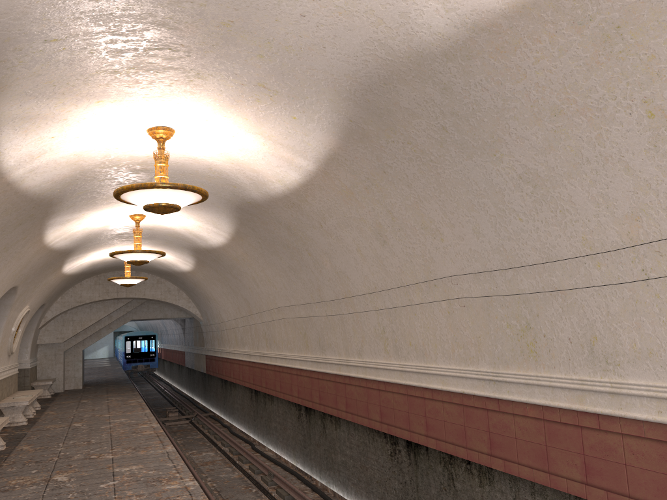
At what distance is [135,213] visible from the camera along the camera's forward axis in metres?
10.7

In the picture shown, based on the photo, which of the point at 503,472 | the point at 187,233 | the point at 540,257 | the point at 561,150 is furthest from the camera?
the point at 187,233

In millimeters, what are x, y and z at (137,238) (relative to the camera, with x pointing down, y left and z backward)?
(-213, 3655, -10787)

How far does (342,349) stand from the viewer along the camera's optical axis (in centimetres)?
900

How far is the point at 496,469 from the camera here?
223 inches

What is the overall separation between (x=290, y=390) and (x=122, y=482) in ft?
15.9

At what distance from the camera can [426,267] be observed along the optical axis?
623 cm

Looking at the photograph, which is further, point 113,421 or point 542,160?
point 113,421

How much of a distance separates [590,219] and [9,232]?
24.5 ft

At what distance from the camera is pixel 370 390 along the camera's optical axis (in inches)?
318

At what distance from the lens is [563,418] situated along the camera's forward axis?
15.4ft

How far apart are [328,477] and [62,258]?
7577mm

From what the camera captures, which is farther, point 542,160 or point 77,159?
point 77,159

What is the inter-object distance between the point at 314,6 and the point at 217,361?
53.3 feet

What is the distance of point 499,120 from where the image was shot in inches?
166

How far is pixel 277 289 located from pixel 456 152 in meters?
6.98

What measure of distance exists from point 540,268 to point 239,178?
4474 mm

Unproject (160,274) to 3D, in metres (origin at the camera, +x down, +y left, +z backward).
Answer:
(0.82, 5.80, -19.37)

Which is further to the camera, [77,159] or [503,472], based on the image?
[77,159]

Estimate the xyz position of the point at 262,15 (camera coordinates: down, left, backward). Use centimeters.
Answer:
(-169, 52, -418)

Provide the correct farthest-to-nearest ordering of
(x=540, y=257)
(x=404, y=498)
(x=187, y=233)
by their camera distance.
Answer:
(x=187, y=233) → (x=404, y=498) → (x=540, y=257)

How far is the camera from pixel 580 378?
14.8ft

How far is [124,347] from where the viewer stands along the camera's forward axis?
1448 inches
